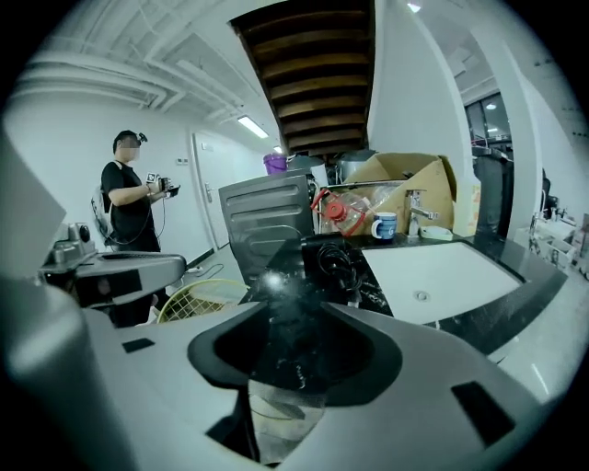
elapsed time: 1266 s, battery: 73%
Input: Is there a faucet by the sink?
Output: Yes, a metal faucet stands at the edge of the sink.
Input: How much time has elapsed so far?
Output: 1266 s
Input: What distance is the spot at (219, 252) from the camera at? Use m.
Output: Approximately 2.18 m.
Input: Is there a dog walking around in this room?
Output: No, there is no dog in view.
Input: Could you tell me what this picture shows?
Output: A fisheye view of a white-walled indoor space with a sink set in a dark countertop, a cardboard box and other clutter beside it, the underside of a staircase above, and a person in dark clothes standing on the left holding a device.
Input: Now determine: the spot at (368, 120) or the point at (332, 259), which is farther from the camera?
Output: The spot at (368, 120).
